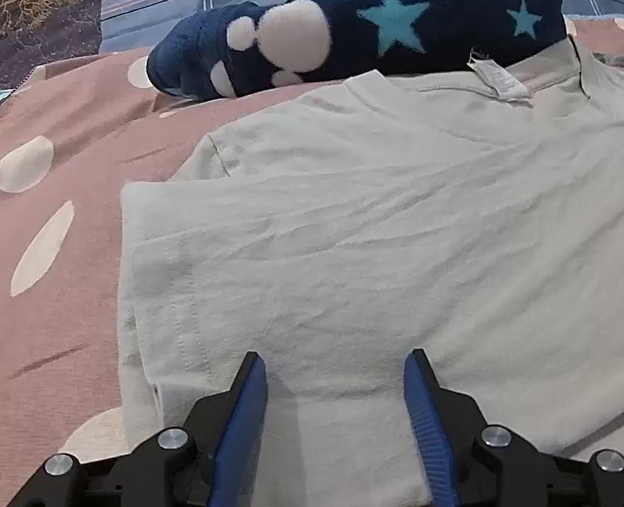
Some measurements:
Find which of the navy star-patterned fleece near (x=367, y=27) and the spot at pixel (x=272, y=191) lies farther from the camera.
the navy star-patterned fleece near (x=367, y=27)
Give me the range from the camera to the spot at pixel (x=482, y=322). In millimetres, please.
119mm
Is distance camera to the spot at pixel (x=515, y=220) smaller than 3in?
no
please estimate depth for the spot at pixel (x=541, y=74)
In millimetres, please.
222mm
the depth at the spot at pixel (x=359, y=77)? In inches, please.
9.6in
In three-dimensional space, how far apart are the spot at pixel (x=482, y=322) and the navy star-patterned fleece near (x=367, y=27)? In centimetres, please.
23.3cm
